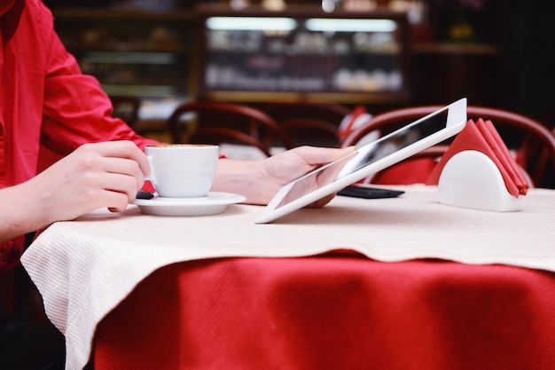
Sanity check: how long is the white saucer really? (in cm)

around 13 cm

Let me check the distance from the white coffee cup located at (182,169) to the white ceramic napkin holder located at (475,184). (in cm)

It comes to 36 cm.

Okay, and how long is the white tablet located at (368,160)? (in cm)

It measures roughly 26 cm.

the white coffee cup how wide
(in cm)

I'd say 7 cm.

